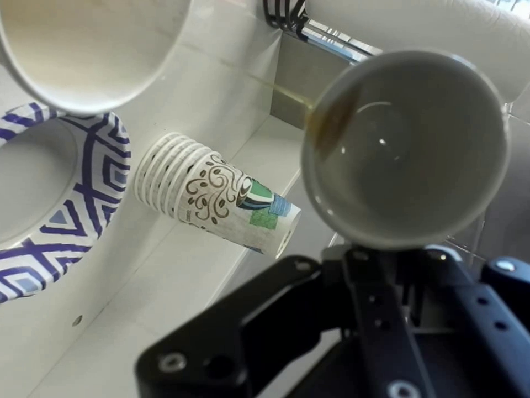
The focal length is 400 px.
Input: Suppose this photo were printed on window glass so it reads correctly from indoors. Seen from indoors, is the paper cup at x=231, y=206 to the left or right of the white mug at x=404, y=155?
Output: left
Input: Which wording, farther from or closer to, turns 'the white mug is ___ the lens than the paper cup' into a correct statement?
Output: closer to
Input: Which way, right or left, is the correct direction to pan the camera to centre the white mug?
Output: right
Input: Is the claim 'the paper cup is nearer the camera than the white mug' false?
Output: yes
